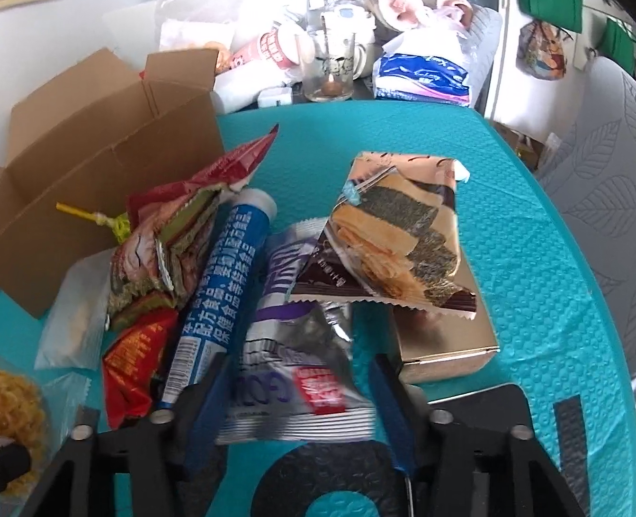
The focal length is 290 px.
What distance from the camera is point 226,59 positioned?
41.9cm

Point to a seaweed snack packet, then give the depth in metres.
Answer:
(397, 248), 0.107 metres

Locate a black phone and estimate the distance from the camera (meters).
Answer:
(473, 414), 0.108 meters

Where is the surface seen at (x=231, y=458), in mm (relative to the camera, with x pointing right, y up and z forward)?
(-40, -93, 108)

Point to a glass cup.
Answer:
(331, 68)

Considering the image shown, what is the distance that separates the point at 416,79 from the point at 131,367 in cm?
45.8

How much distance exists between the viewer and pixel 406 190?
128 mm

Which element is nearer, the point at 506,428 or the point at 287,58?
the point at 506,428

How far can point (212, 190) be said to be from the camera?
14.6 centimetres

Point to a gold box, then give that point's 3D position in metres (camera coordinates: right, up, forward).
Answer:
(444, 343), at (0.051, -0.033, 0.104)

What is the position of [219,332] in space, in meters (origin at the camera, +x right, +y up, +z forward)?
(-0.046, -0.034, 0.127)

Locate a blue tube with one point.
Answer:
(222, 300)

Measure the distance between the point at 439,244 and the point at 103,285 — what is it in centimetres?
18.5

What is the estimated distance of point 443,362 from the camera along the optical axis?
4.08 inches

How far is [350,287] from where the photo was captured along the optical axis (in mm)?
104

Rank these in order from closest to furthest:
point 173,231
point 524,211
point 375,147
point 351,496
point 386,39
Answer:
point 351,496
point 173,231
point 524,211
point 375,147
point 386,39

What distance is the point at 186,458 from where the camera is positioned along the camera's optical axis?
2.23 inches

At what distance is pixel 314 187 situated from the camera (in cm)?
23.0

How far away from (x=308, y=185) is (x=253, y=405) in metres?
0.17

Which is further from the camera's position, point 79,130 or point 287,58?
point 287,58

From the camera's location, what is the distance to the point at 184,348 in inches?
4.64

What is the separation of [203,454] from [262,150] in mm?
165

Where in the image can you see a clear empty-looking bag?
(70, 319)
